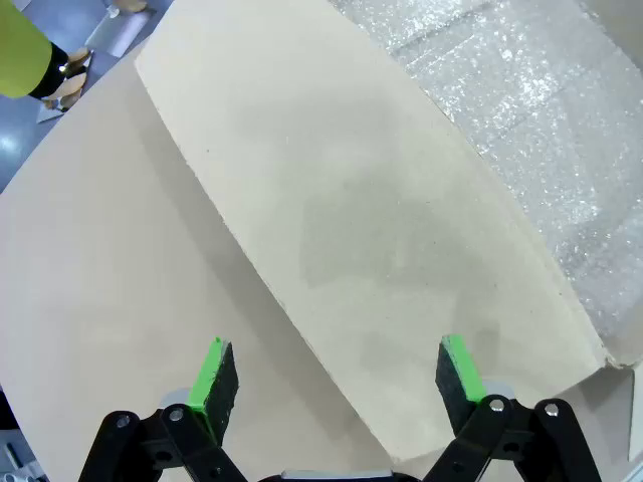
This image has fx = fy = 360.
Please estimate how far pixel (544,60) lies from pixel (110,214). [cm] Roughly 37.8 cm in a straight line.
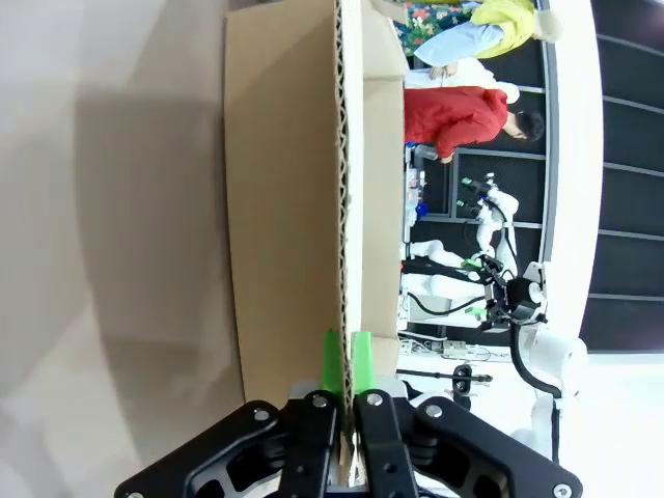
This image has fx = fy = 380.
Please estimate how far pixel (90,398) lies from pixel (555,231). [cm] Roughly 479.1 cm in a straight line.
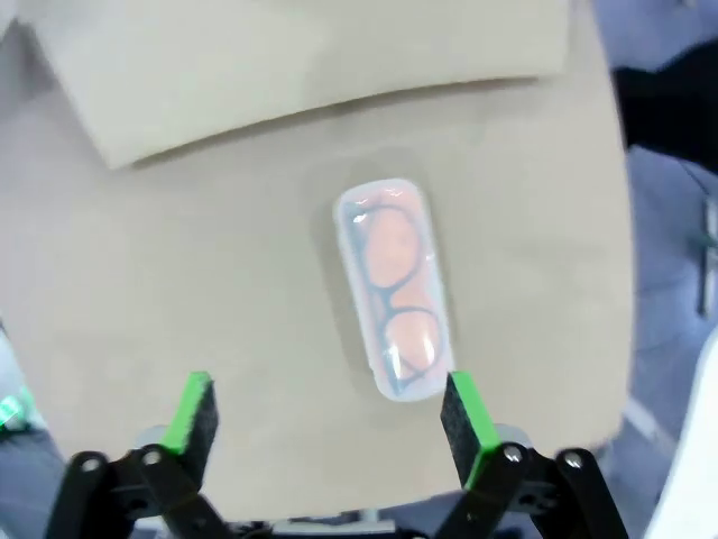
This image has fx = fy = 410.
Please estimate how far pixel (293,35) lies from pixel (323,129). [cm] Roughly 7.7 cm in a straight line.
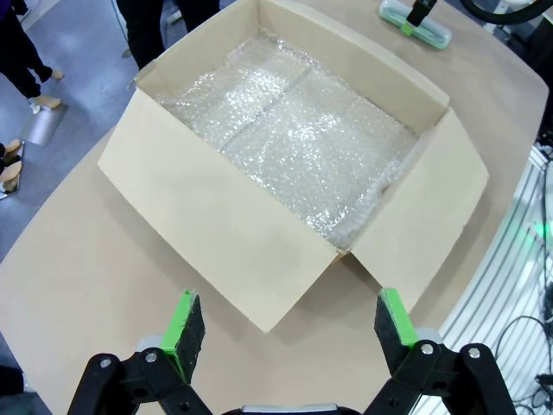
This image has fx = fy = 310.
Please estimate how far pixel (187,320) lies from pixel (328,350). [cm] Roughly 31.1 cm in a straight line.
